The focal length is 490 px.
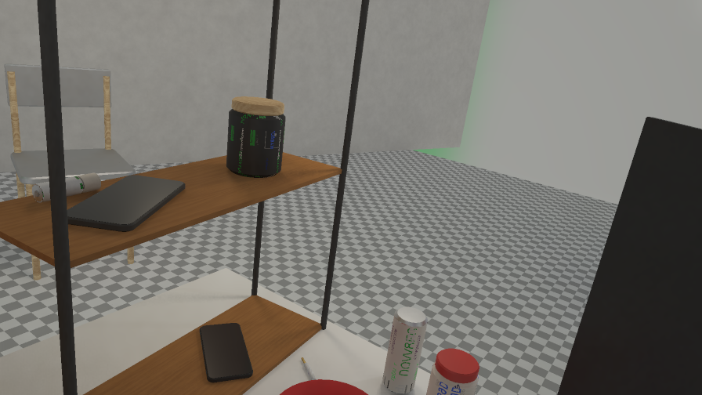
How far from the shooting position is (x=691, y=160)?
0.425 m

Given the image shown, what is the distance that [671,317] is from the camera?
0.436 meters

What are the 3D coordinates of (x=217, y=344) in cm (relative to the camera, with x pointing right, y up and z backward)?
(-22.5, -24.8, -83.0)

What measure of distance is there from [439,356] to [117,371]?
1.616 ft

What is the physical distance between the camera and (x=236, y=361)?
0.795m

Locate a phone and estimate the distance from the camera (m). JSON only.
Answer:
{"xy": [124, 203], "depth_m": 0.552}

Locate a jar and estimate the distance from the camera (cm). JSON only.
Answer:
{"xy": [255, 136], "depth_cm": 70.5}

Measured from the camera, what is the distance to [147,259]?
2401mm

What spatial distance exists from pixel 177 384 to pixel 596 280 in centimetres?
59.8

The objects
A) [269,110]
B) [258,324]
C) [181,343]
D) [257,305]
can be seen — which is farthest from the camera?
[257,305]

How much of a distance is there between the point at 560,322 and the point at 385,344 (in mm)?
930

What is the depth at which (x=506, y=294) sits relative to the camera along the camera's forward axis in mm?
2550

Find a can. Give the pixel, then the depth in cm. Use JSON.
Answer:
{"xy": [404, 349], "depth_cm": 76.5}

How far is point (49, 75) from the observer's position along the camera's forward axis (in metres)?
0.372

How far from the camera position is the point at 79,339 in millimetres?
819

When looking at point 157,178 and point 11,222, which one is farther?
point 157,178

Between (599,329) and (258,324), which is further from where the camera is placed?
(258,324)

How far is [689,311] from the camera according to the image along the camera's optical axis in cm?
41.9

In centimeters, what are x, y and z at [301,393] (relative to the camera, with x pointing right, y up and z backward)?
(-7.6, -29.8, -74.8)

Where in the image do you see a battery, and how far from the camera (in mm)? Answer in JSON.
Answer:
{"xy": [71, 186], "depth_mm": 563}

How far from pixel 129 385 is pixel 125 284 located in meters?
1.591
